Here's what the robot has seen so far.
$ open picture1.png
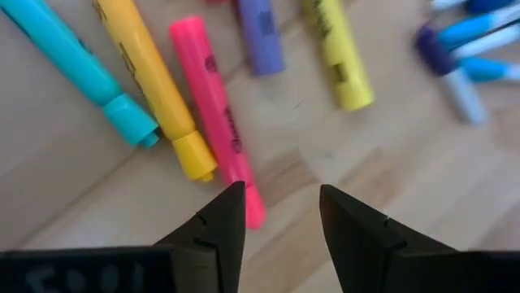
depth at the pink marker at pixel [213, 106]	14 centimetres
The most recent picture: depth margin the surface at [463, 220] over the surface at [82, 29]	9 centimetres
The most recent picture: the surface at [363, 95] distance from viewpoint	16 centimetres
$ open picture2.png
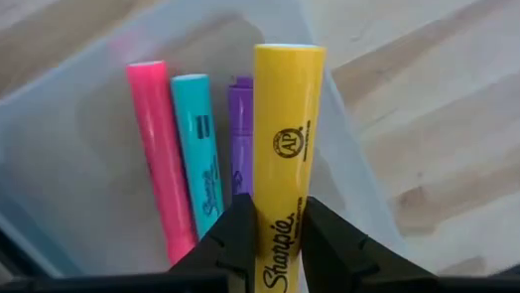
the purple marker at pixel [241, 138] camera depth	16 centimetres
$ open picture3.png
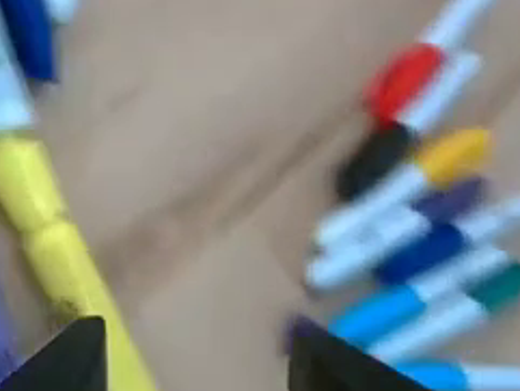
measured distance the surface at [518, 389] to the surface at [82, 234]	19 centimetres
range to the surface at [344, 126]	27 centimetres
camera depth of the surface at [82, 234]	21 centimetres
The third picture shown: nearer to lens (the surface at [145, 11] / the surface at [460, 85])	The surface at [145, 11]
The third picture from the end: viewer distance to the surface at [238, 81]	15 centimetres
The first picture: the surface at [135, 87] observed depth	14 centimetres
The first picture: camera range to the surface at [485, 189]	22 centimetres
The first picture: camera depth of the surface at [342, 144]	18 centimetres
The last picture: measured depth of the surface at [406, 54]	28 centimetres
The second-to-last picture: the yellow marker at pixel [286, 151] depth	9 centimetres
